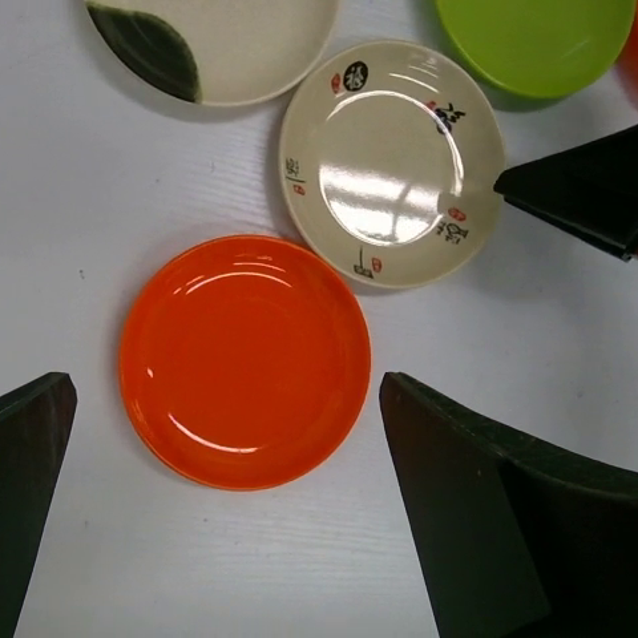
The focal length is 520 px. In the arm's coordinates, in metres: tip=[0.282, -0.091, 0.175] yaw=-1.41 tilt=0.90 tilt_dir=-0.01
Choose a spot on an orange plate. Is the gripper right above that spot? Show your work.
Orange plate: at (245, 355)
Where the gripper would land: (181, 353)
Error right in the picture ≈ 0.038 m
Error up in the picture ≈ -0.003 m
Picture right, in the arm's axes = (cos(yaw), sin(yaw)) = (cos(-1.41), sin(-1.41)) = (0.160, -0.987)
Picture up, in the arm's axes = (-sin(yaw), cos(yaw)) = (0.987, 0.160)
Move = error right × picture right + error up × picture up = 0.038 × (0.160, -0.987) + (-0.003) × (0.987, 0.160) = (0.003, -0.038) m
Goal = tip + move = (0.282, -0.091) + (0.003, -0.038) = (0.285, -0.129) m
Distance to move = √(0.003² + (-0.038)²) = 0.038 m
Lined up (within 0.02 m)? 0.038 ≥ 0.02, so no
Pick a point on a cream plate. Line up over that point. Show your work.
Cream plate: at (392, 145)
Where the gripper would land: (181, 353)
Error right in the picture ≈ 0.134 m
Error up in the picture ≈ 0.128 m
Picture right, in the arm's axes = (cos(yaw), sin(yaw)) = (cos(-1.41), sin(-1.41)) = (0.160, -0.987)
Picture up, in the arm's axes = (-sin(yaw), cos(yaw)) = (0.987, 0.160)
Move = error right × picture right + error up × picture up = 0.134 × (0.160, -0.987) + 0.128 × (0.987, 0.160) = (0.148, -0.112) m
Goal = tip + move = (0.282, -0.091) + (0.148, -0.112) = (0.430, -0.203) m
Distance to move = √(0.148² + (-0.112)²) = 0.186 m
Lined up already (within 0.02 m)? 0.186 ≥ 0.02, so no
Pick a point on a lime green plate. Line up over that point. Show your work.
Lime green plate: at (540, 49)
Where the gripper would land: (181, 353)
Error right in the picture ≈ 0.239 m
Error up in the picture ≈ 0.196 m
Picture right, in the arm's axes = (cos(yaw), sin(yaw)) = (cos(-1.41), sin(-1.41)) = (0.160, -0.987)
Picture up, in the arm's axes = (-sin(yaw), cos(yaw)) = (0.987, 0.160)
Move = error right × picture right + error up × picture up = 0.239 × (0.160, -0.987) + 0.196 × (0.987, 0.160) = (0.232, -0.205) m
Goal = tip + move = (0.282, -0.091) + (0.232, -0.205) = (0.514, -0.296) m
Distance to move = √(0.232² + (-0.205)²) = 0.310 m
Lined up already (within 0.02 m)? 0.310 ≥ 0.02, so no
